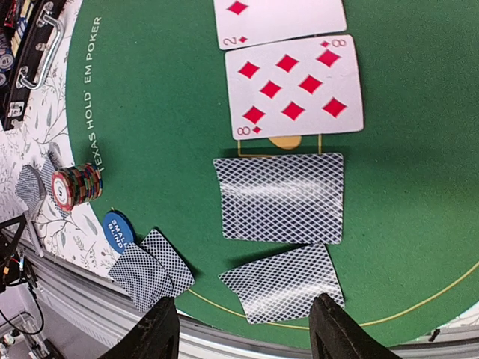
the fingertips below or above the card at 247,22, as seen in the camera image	below
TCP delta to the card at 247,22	0.3 cm right, 11.7 cm up, 11.6 cm forward
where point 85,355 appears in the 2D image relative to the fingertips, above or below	below
